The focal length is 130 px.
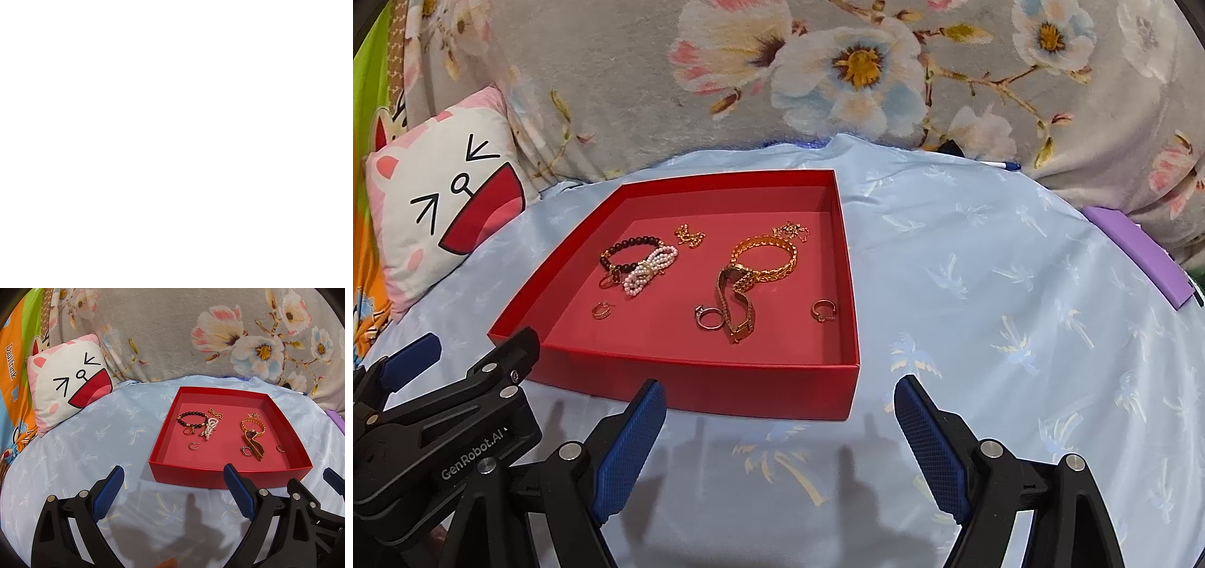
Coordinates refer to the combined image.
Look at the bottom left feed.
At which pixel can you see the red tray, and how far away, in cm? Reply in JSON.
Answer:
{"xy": [204, 477], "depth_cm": 14.6}

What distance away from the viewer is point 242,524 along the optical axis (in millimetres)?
114

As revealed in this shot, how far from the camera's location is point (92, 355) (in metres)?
0.38

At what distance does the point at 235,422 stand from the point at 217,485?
0.560ft

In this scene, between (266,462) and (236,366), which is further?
(236,366)

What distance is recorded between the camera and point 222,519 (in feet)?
0.41

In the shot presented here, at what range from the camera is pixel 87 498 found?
62mm

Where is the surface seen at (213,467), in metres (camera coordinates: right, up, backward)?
(0.064, -0.062, -0.195)

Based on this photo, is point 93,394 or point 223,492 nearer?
point 223,492

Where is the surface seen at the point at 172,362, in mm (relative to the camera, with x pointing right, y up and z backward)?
(0, 243, -453)

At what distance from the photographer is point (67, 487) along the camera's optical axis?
0.16m

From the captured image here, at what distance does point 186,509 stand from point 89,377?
47.1 centimetres

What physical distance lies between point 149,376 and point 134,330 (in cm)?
20.7

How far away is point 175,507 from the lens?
146 mm

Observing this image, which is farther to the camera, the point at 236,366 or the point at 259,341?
the point at 236,366

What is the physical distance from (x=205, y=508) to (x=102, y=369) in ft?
1.70

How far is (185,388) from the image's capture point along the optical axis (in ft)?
1.08

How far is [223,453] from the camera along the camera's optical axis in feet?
0.70
